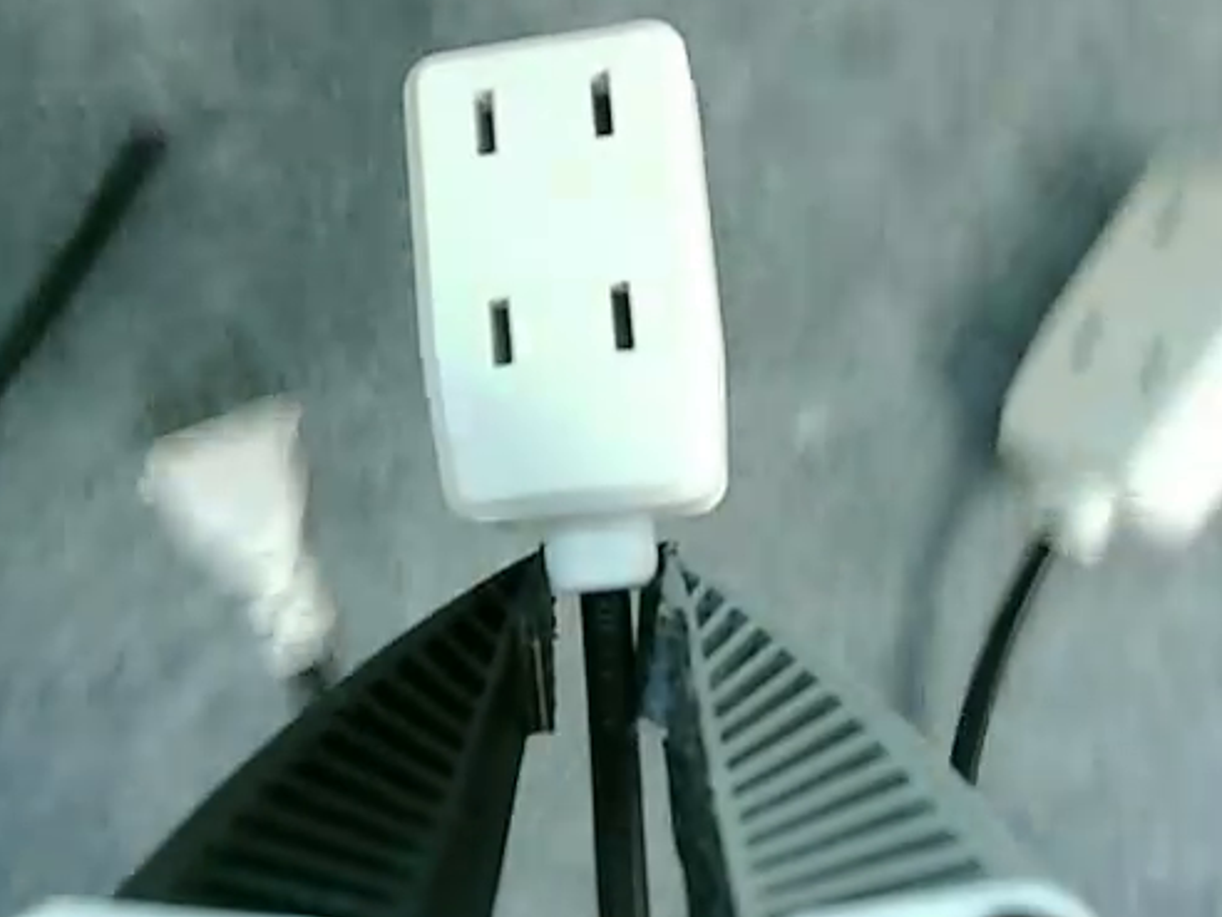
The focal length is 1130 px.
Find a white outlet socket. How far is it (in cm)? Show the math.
Position in the image: (570, 289)
Endpoints: (539, 38), (598, 590)
Size in pixels = √((598 - 539)² + (590 - 38)²) = 555 px
Physical size ≈ 5.8 cm
Distance from the camera = focal length · physical size / size in pixels = 1130 · 5.8 / 555 = 11.8 cm
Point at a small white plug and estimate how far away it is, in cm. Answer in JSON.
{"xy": [237, 515], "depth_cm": 18.8}
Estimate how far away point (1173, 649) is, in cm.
16.4
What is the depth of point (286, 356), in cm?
18.8
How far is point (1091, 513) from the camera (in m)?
0.164
